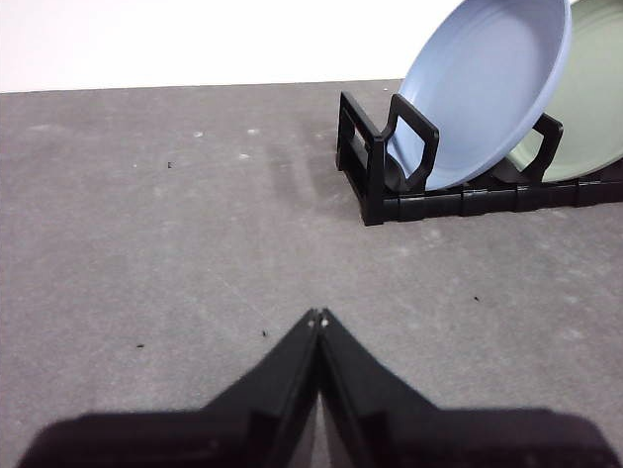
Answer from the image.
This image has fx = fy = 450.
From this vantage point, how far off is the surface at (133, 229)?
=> 36.4 cm
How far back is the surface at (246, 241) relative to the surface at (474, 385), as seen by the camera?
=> 10.8 cm
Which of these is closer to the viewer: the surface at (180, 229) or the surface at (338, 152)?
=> the surface at (180, 229)
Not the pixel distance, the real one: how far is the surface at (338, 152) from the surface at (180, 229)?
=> 18.4 cm
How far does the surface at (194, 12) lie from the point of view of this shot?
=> 63.5 cm
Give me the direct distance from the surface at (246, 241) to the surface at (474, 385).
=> 19.3 cm
